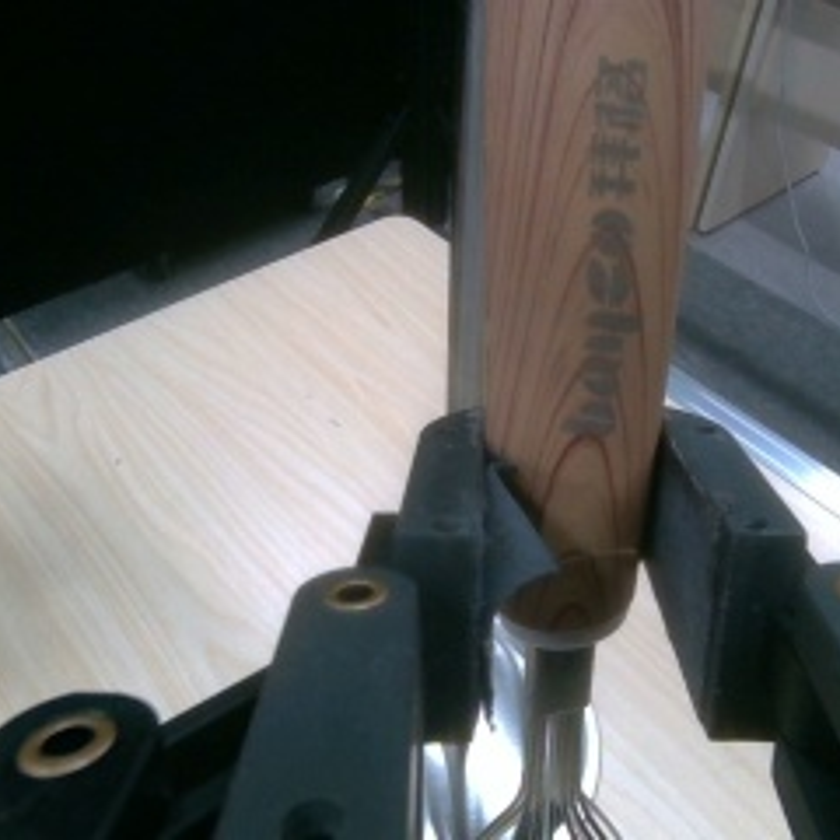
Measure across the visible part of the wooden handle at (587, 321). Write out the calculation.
Real size ~ 2.2 cm
Endpoints: (489, 319), (675, 323)
Size in the image = sqrt((675 - 489)**2 + (323 - 319)**2) = 186 px
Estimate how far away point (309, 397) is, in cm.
55.3
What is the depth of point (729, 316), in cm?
172.7
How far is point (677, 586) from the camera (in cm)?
8.9
